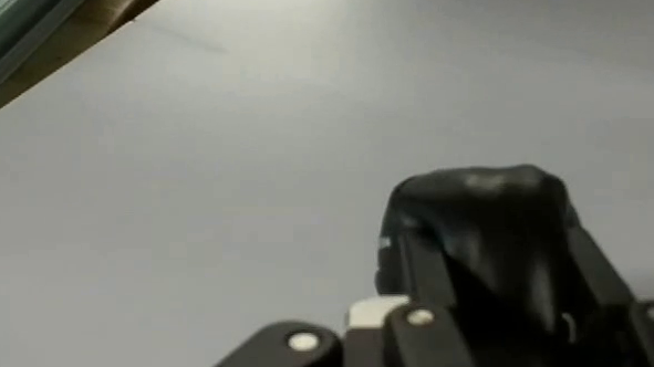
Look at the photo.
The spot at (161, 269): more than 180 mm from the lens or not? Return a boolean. true
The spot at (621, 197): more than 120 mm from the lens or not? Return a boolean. true
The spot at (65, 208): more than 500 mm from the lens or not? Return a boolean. false
